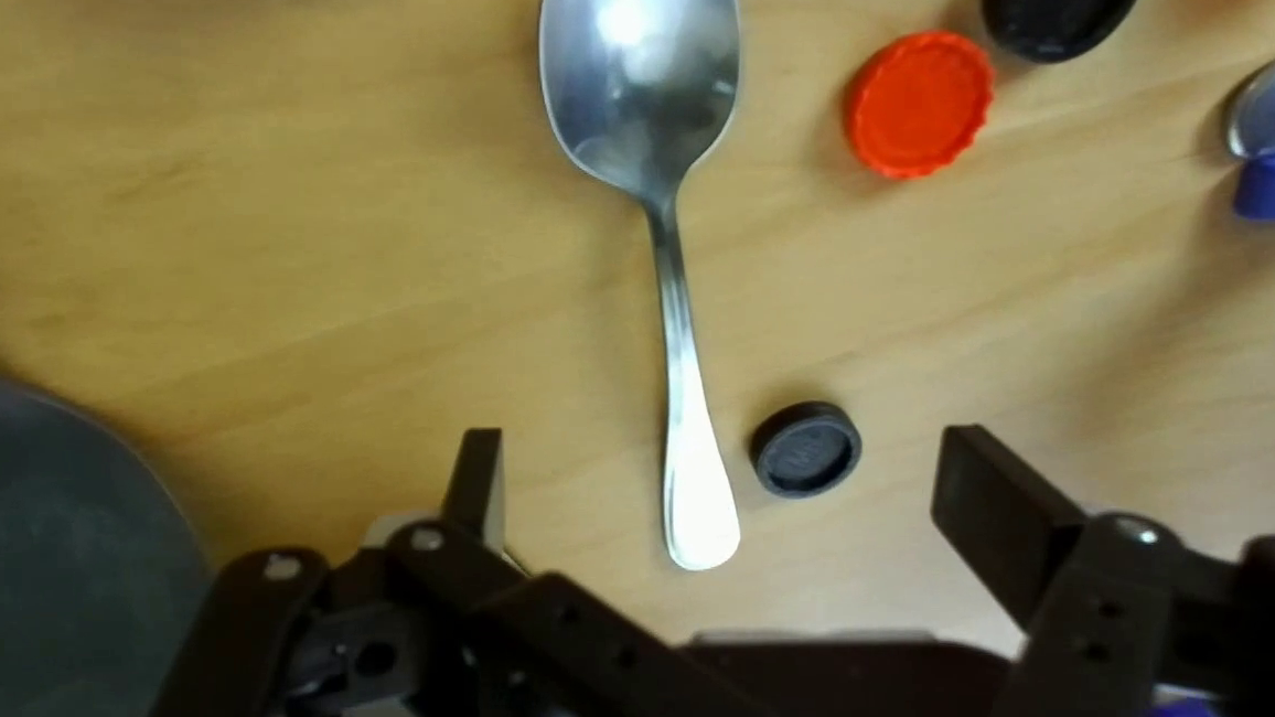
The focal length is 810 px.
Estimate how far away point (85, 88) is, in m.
0.160
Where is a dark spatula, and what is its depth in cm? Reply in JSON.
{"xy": [28, 567], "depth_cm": 20.3}
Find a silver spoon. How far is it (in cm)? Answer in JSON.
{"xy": [641, 83], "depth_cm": 17.2}
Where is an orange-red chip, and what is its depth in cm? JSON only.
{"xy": [920, 106], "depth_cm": 18.2}
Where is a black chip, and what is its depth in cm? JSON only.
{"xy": [807, 450], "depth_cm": 23.4}
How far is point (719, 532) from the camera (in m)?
0.255
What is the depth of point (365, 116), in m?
0.171
